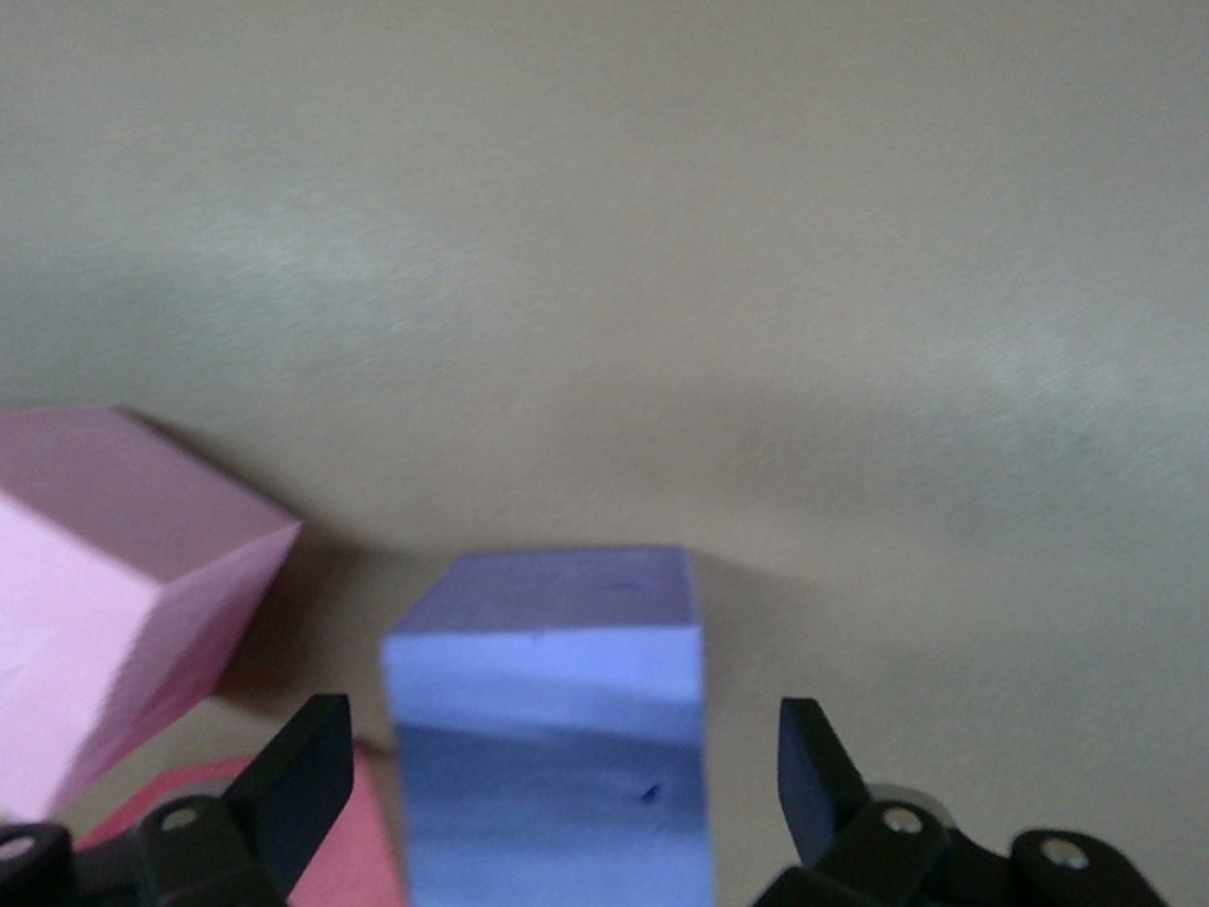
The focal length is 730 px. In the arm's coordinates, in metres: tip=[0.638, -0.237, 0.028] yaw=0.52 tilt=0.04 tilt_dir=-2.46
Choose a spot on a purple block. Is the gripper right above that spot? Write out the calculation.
Purple block: pixel (550, 739)
Spot straight below the gripper: (564, 738)
Error right in the picture ≈ 0.000 m
Error up in the picture ≈ 0.012 m
Picture right, in the arm's axes = (cos(yaw), sin(yaw)) = (cos(0.52), sin(0.52)) = (0.868, 0.497)
Picture up, in the arm's axes = (-sin(yaw), cos(yaw)) = (-0.497, 0.868)
Move = error right * picture right + error up * picture up = 0.000 * (0.868, 0.497) + 0.012 * (-0.497, 0.868) = (-0.006, 0.010) m
Goal = tip + move = (0.638, -0.237) + (-0.006, 0.010) = (0.632, -0.227) m
Length of the move = sqrt((-0.006)^2 + 0.010^2) = 0.012 m
Lined up (within 0.02 m)? 0.012 < 0.02, so yes
